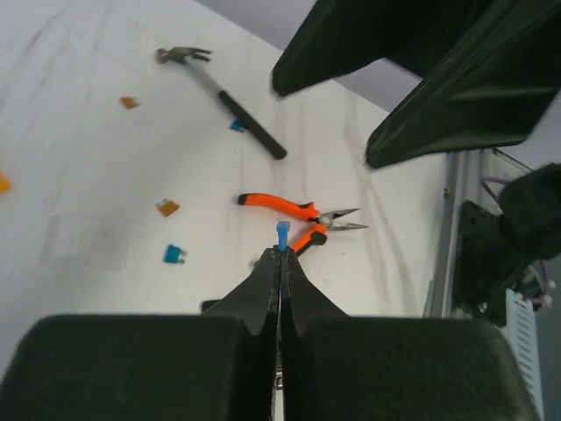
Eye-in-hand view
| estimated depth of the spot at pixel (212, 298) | 32 centimeters |
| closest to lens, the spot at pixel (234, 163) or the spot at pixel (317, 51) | the spot at pixel (317, 51) |
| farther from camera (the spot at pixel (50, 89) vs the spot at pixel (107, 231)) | the spot at pixel (50, 89) |
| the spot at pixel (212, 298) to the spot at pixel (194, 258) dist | 5 centimeters |
